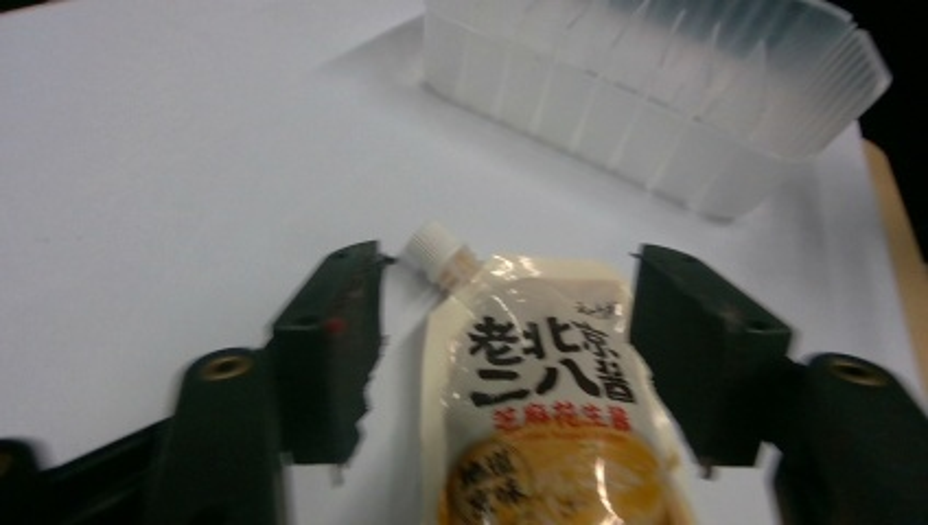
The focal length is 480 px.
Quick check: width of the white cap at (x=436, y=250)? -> About 2.6 cm, judging by the image.
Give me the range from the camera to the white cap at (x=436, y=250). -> Its depth is about 18.0 cm.
